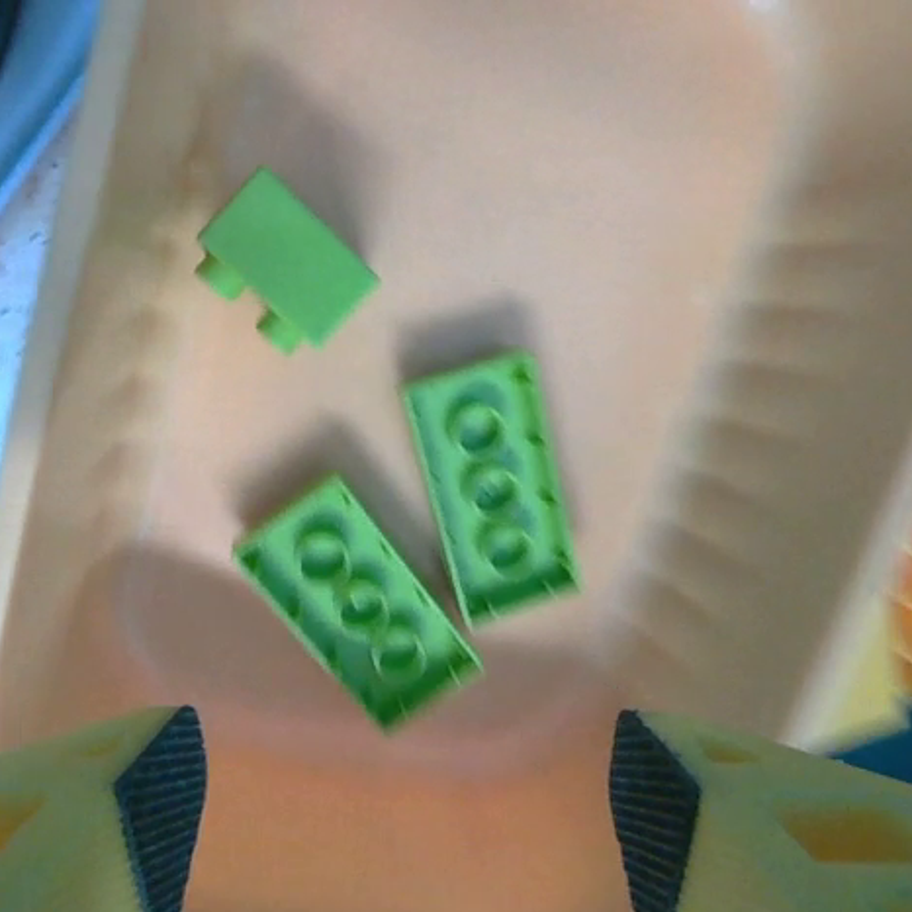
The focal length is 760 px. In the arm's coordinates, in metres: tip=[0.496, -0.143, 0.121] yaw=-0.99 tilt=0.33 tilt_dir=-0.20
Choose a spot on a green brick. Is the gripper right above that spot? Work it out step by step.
Green brick: at (478, 415)
Where the gripper would land: (317, 523)
Gap right in the image ≈ 0.040 m
Gap up in the image ≈ 0.024 m
Image right, in the arm's axes = (cos(yaw), sin(yaw)) = (cos(-0.99), sin(-0.99)) = (0.549, -0.836)
Image up, in the arm's axes = (-sin(yaw), cos(yaw)) = (0.836, 0.549)
Move = gap right × image right + gap up × image up = 0.040 × (0.549, -0.836) + 0.024 × (0.836, 0.549) = (0.042, -0.020) m
Target = tip + move = (0.496, -0.143) + (0.042, -0.020) = (0.538, -0.163) m
Distance to move = √(0.042² + (-0.020)²) = 0.047 m
Lined up (within 0.02 m)? 0.047 ≥ 0.02, so no
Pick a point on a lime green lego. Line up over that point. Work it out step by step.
Lime green lego: at (269, 245)
Where the gripper would land: (317, 523)
Gap right in the image ≈ -0.010 m
Gap up in the image ≈ 0.063 m
Image right, in the arm's axes = (cos(yaw), sin(yaw)) = (cos(-0.99), sin(-0.99)) = (0.549, -0.836)
Image up, in the arm's axes = (-sin(yaw), cos(yaw)) = (0.836, 0.549)
Move = gap right × image right + gap up × image up = -0.010 × (0.549, -0.836) + 0.063 × (0.836, 0.549) = (0.047, 0.043) m
Target = tip + move = (0.496, -0.143) + (0.047, 0.043) = (0.543, -0.100) m
Distance to move = √(0.047² + 0.043²) = 0.064 m
Lined up to begin with (within 0.02 m)? 0.064 ≥ 0.02, so no
